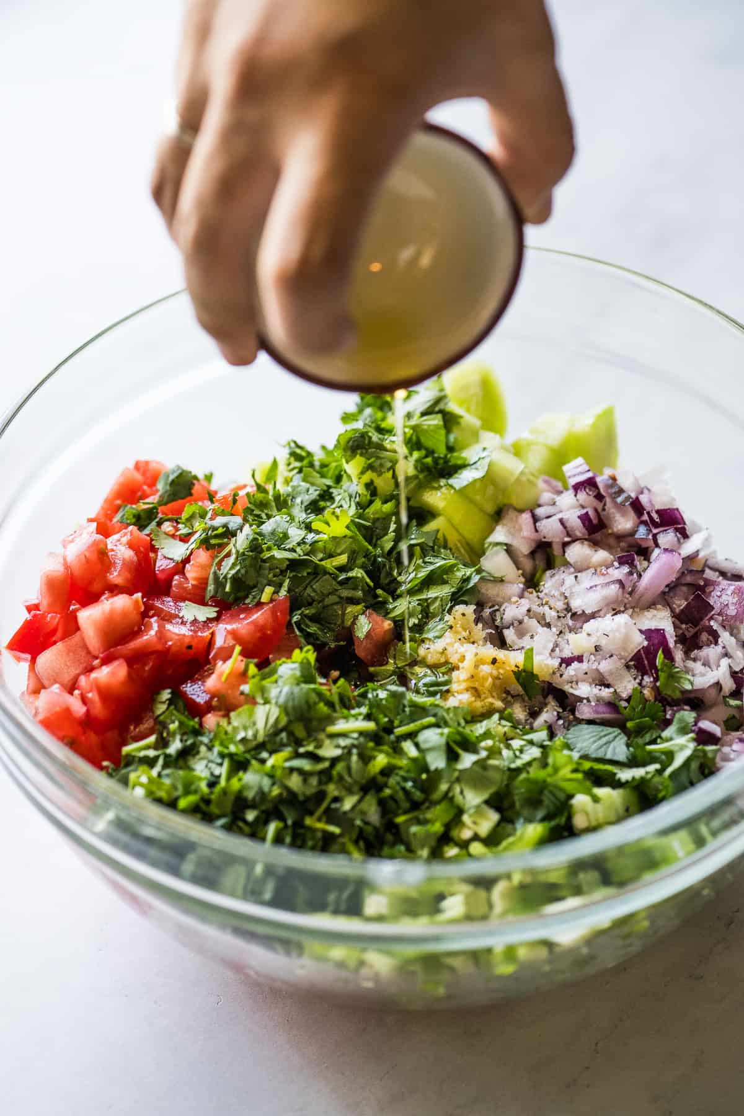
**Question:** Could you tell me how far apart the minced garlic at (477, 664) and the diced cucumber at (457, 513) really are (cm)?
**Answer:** About 7.3 cm

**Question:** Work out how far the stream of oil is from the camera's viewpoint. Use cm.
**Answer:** About 48.7 cm

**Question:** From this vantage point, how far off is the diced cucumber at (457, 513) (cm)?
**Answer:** About 53.4 cm

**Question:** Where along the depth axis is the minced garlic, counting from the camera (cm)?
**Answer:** About 47.8 cm

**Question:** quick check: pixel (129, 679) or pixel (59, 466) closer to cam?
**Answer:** Pixel (129, 679)

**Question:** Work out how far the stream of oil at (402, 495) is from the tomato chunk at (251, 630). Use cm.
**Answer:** About 6.2 cm

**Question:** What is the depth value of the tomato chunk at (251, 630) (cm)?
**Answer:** About 47.8 cm

